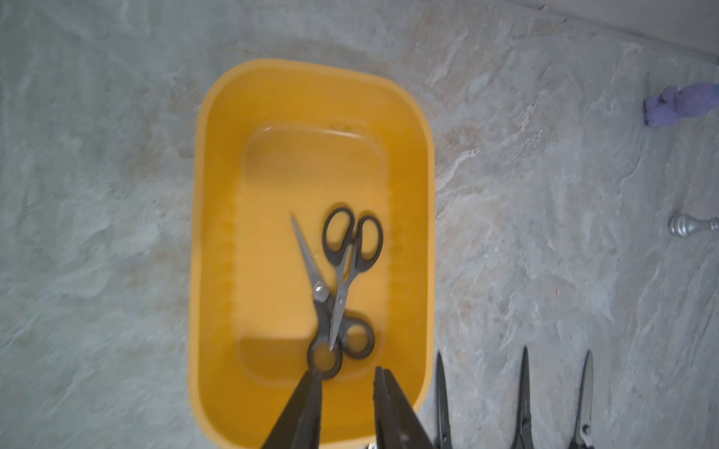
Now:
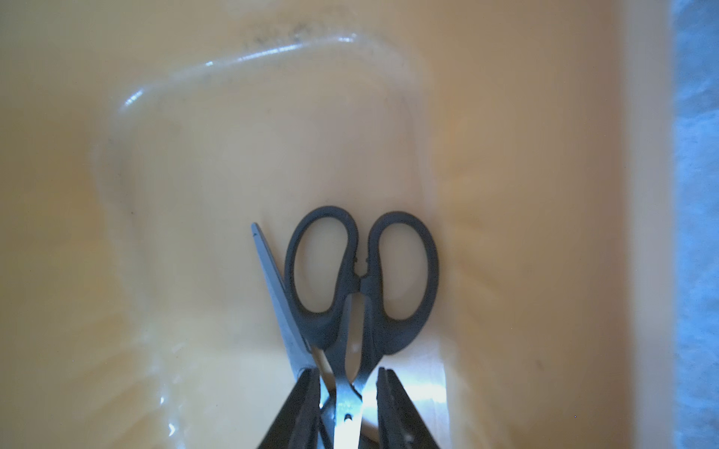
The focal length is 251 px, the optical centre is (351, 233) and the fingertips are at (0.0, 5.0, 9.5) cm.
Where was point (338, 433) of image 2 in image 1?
[335, 308]
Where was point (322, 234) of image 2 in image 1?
[340, 218]
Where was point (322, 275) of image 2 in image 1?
[338, 235]
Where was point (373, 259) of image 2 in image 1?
[359, 231]
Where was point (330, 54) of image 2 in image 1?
[356, 140]
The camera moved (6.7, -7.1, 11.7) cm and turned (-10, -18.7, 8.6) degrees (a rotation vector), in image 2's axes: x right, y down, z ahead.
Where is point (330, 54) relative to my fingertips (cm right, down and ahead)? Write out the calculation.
Match in image 1: (356, 140)
Lens distortion: small
Corrected for the turn = (356, 140) rotated by (10, 18.7, -8.6) degrees = (426, 73)
Parallax in x = 426 - 330 = 96 px
Pixels from centre = 426 - 351 = 75 px
Depth = (focal length · move right - pixels from centre · move ahead) / parallax = (251 · 6.7 - 75 · 11.7) / 96 = (1681.7 - 877.5) / 96 = 804.2 / 96 = 8.4 cm
Right of the camera ≈ -0.7 cm
Down from the camera ≈ -5.6 cm
From the fingertips = (right, down, depth) - fingertips = (-0.7, -5.6, 8.4) - (0.0, 5.0, 9.5) = (-0.7, -10.6, -1.1) cm
Would closing now pinch that exact spot? no
